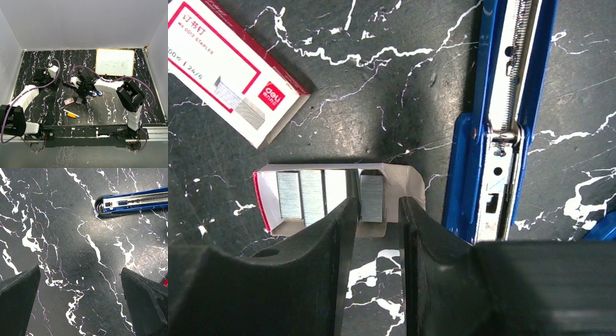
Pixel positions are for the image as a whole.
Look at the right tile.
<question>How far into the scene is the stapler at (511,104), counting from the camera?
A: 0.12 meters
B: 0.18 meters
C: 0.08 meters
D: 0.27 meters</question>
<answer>A: 0.12 meters</answer>
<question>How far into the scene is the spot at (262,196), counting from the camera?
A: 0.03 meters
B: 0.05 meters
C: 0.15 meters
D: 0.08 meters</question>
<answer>C: 0.15 meters</answer>
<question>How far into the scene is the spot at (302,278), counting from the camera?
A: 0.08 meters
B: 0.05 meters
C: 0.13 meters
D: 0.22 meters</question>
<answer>B: 0.05 meters</answer>
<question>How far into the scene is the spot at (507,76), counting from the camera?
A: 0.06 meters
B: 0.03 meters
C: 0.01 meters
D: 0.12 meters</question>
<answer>D: 0.12 meters</answer>
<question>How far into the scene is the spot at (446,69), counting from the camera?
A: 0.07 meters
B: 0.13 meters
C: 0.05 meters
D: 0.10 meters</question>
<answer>B: 0.13 meters</answer>
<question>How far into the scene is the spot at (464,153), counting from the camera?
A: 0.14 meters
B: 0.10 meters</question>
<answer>A: 0.14 meters</answer>
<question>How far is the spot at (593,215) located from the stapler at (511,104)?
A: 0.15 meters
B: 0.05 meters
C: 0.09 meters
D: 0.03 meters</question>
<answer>C: 0.09 meters</answer>
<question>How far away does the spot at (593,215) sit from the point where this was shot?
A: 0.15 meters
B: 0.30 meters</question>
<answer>A: 0.15 meters</answer>
